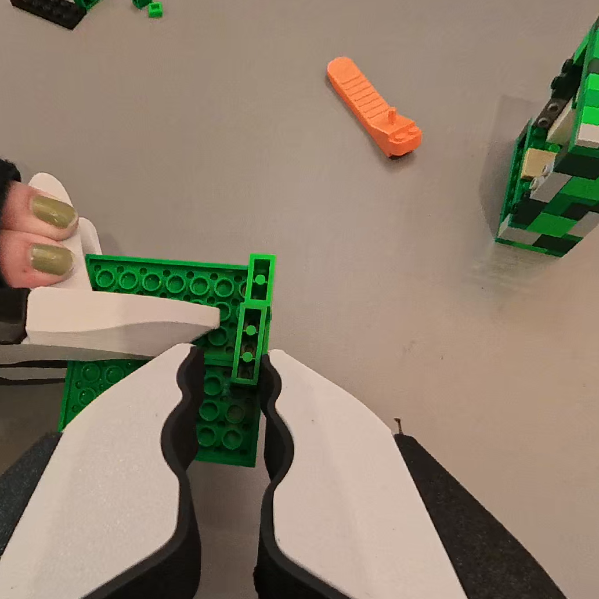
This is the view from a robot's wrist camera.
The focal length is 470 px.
the surface at (x=94, y=557) distance from lens: 6 centimeters.
measured depth of the surface at (x=121, y=351): 13 centimeters.
depth offset the surface at (x=581, y=376) relative to the surface at (x=122, y=320): 10 centimeters.
nearer item, the surface at (x=524, y=134) vs the surface at (x=80, y=511): The surface at (x=80, y=511).
line length the surface at (x=581, y=376) to the surface at (x=80, y=511): 23 centimeters.
